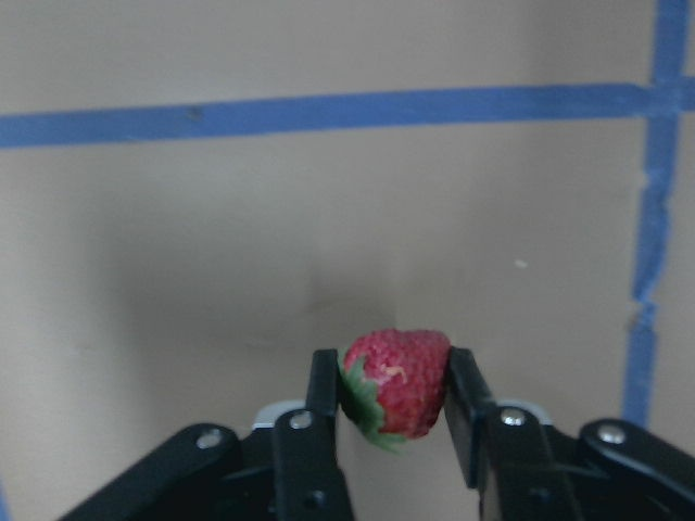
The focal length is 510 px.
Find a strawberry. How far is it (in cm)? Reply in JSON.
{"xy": [392, 368], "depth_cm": 13.2}
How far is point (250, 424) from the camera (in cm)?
17.5
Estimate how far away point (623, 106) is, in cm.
14.7
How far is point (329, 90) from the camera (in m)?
0.14
